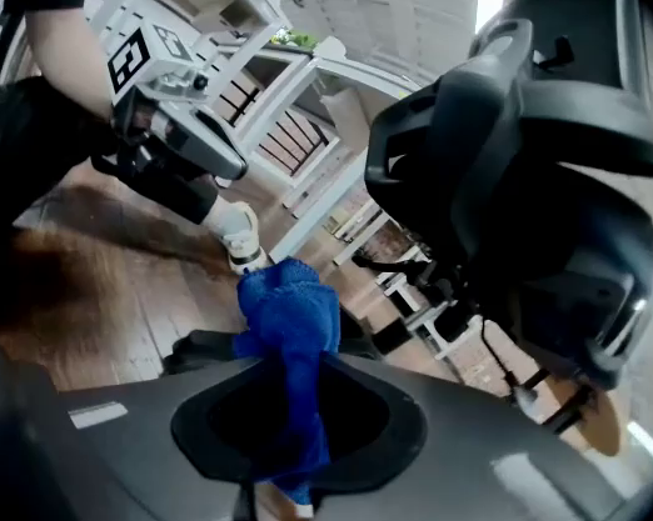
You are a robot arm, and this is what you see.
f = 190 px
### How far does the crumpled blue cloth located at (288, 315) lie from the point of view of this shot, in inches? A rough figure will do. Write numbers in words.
four inches

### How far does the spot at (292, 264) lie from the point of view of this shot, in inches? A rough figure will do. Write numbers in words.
five inches

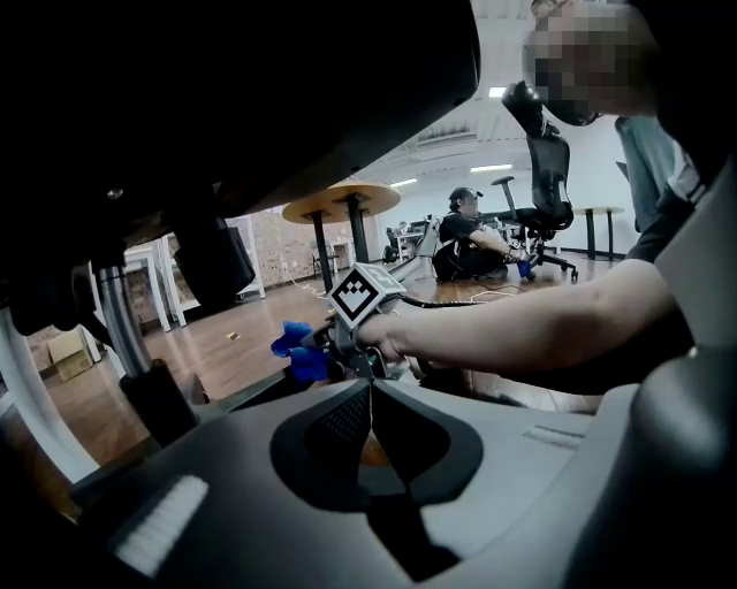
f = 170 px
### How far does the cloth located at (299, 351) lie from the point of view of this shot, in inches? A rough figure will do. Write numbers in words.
eleven inches

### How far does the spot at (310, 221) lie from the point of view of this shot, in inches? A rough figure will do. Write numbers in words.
sixty-three inches

